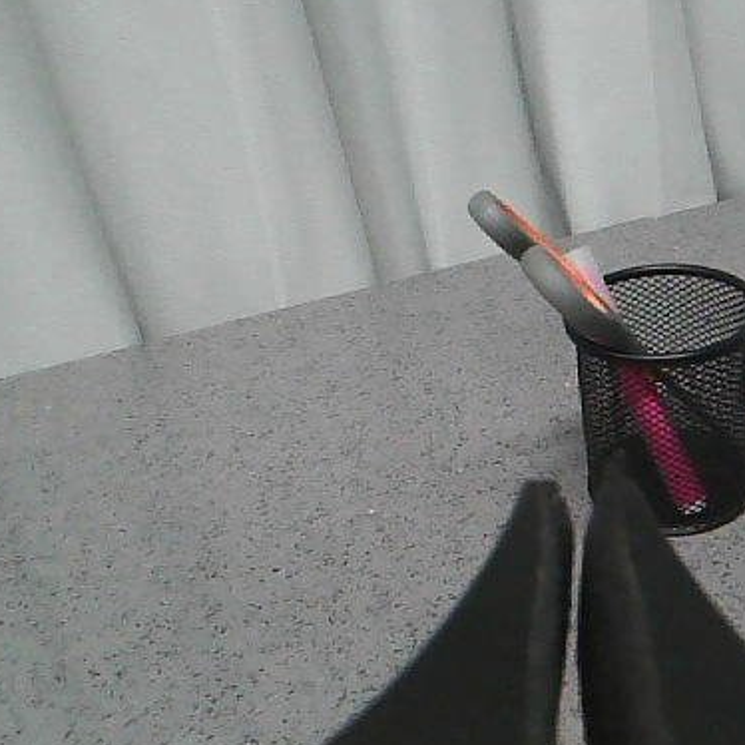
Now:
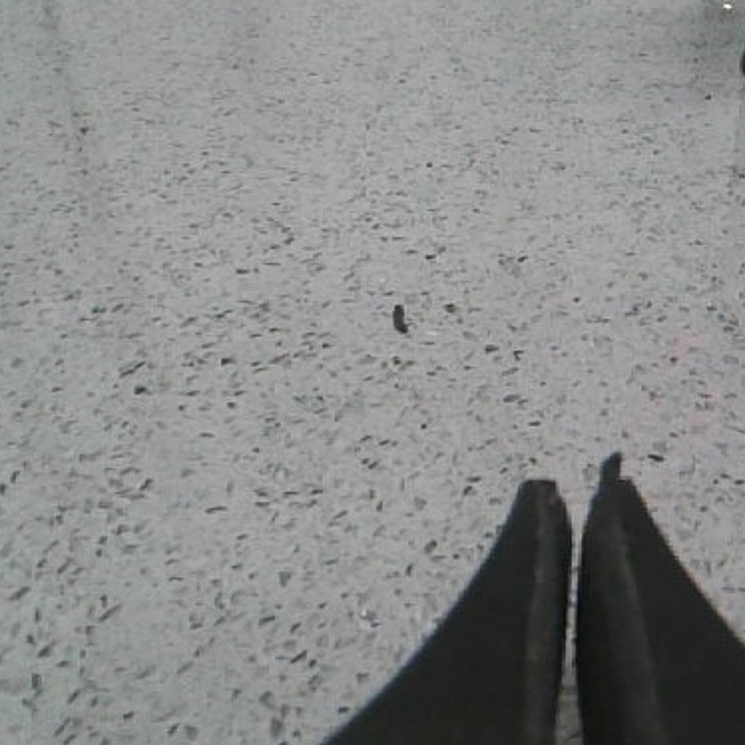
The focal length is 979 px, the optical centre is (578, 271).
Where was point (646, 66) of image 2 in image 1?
hidden
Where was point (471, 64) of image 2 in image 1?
[391, 528]
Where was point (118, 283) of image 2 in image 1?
out of view
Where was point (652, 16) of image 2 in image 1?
[516, 443]
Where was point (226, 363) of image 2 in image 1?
out of view
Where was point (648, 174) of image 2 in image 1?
hidden
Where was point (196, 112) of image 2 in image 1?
[195, 631]
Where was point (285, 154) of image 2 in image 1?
[275, 662]
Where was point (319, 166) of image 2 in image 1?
[303, 669]
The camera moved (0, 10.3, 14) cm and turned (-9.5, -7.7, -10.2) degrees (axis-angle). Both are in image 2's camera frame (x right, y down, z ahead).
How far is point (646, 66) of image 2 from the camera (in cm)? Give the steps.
Same point in image 1: hidden, so can't triangulate
Depth ≈ 34.2 cm
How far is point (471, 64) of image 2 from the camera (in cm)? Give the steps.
Same point in image 1: (391, 528)
Lens distortion: small
Corrected for the turn = (391, 528) rotated by (9.5, 7.7, 10.2) degrees = (501, 334)
Shift in y = 334 − 64 = 270 px
Pixels from centre = 334 − 271 = 63 px
Depth = (focal length × move down − pixels from centre × move ahead) ÷ shift = (979 × 10.3 − 63 × 14) ÷ 270 = (10083.7 − 882) ÷ 270 = 9201.7 ÷ 270 = 34.1 cm
